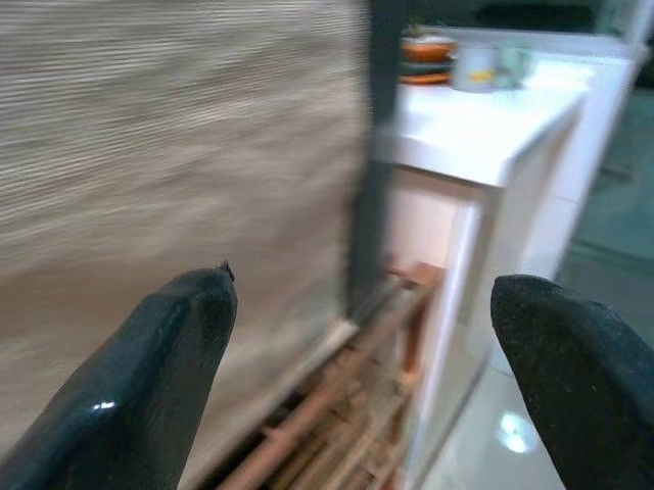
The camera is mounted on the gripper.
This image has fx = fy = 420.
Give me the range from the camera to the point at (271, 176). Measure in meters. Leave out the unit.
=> 0.203
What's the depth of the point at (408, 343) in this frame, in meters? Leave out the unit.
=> 0.593
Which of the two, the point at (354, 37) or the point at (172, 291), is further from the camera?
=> point at (354, 37)
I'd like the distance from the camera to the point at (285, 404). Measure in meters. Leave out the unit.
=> 0.331
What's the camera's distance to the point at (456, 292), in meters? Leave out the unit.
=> 0.529
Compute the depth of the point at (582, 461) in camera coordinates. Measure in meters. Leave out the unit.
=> 0.068
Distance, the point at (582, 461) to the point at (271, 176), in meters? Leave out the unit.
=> 0.167
